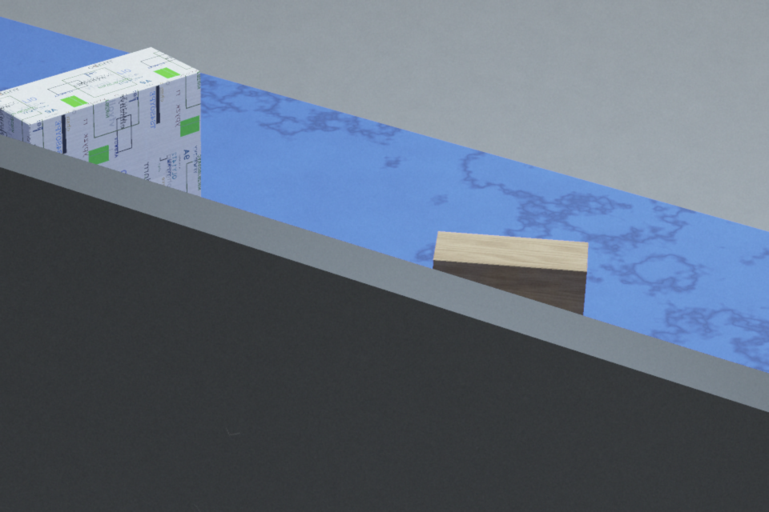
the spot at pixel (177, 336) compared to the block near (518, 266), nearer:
the spot at pixel (177, 336)
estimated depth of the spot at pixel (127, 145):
1.7 m
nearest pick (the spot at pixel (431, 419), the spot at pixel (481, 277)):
the spot at pixel (431, 419)
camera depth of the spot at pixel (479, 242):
1.2 m
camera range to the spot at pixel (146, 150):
1.7 m
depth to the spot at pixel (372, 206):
1.9 m
